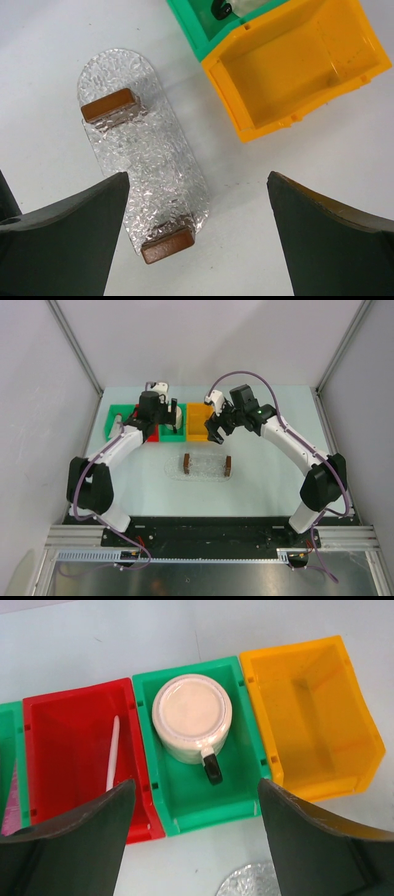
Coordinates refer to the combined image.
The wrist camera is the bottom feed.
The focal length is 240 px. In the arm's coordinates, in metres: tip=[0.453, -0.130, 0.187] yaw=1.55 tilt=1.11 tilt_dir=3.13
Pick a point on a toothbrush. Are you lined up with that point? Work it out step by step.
Toothbrush: at (112, 754)
Going straight down, the gripper lands at: (200, 793)
Gap right in the image ≈ -0.109 m
Gap up in the image ≈ 0.048 m
Image right, in the arm's axes = (cos(yaw), sin(yaw)) = (cos(1.55), sin(1.55)) = (0.021, 1.000)
Image up, in the arm's axes = (-sin(yaw), cos(yaw)) = (-1.000, 0.021)
Move = gap right × image right + gap up × image up = -0.109 × (0.021, 1.000) + 0.048 × (-1.000, 0.021) = (-0.050, -0.108) m
New position = tip + move = (0.453, -0.130) + (-0.050, -0.108) = (0.403, -0.238) m
Length of the move = √((-0.050)² + (-0.108)²) = 0.119 m
Lined up (within 0.02 m)? 0.119 ≥ 0.02, so no
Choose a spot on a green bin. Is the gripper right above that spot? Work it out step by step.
Green bin: at (184, 797)
Going straight down, the gripper lands at: (200, 793)
Gap right in the image ≈ -0.020 m
Gap up in the image ≈ -0.005 m
Image right, in the arm's axes = (cos(yaw), sin(yaw)) = (cos(1.55), sin(1.55)) = (0.021, 1.000)
Image up, in the arm's axes = (-sin(yaw), cos(yaw)) = (-1.000, 0.021)
Move = gap right × image right + gap up × image up = -0.020 × (0.021, 1.000) + (-0.005) × (-1.000, 0.021) = (0.005, -0.020) m
New position = tip + move = (0.453, -0.130) + (0.005, -0.020) = (0.458, -0.150) m
Length of the move = √(0.005² + (-0.020)²) = 0.021 m
Lined up (within 0.02 m)? 0.021 ≥ 0.02, so no
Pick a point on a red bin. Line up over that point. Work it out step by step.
Red bin: at (67, 723)
Going straight down, the gripper lands at: (200, 793)
Gap right in the image ≈ -0.177 m
Gap up in the image ≈ 0.091 m
Image right, in the arm's axes = (cos(yaw), sin(yaw)) = (cos(1.55), sin(1.55)) = (0.021, 1.000)
Image up, in the arm's axes = (-sin(yaw), cos(yaw)) = (-1.000, 0.021)
Move = gap right × image right + gap up × image up = -0.177 × (0.021, 1.000) + 0.091 × (-1.000, 0.021) = (-0.095, -0.175) m
New position = tip + move = (0.453, -0.130) + (-0.095, -0.175) = (0.358, -0.305) m
Length of the move = √((-0.095)² + (-0.175)²) = 0.199 m
Lined up before moving (within 0.02 m)? 0.199 ≥ 0.02, so no
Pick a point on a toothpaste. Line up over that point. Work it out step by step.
Toothpaste: at (13, 813)
Going straight down, the gripper lands at: (200, 793)
Gap right in the image ≈ -0.215 m
Gap up in the image ≈ -0.024 m
Image right, in the arm's axes = (cos(yaw), sin(yaw)) = (cos(1.55), sin(1.55)) = (0.021, 1.000)
Image up, in the arm's axes = (-sin(yaw), cos(yaw)) = (-1.000, 0.021)
Move = gap right × image right + gap up × image up = -0.215 × (0.021, 1.000) + (-0.024) × (-1.000, 0.021) = (0.019, -0.216) m
New position = tip + move = (0.453, -0.130) + (0.019, -0.216) = (0.472, -0.346) m
Length of the move = √(0.019² + (-0.216)²) = 0.217 m
Lined up before moving (within 0.02 m)? 0.217 ≥ 0.02, so no
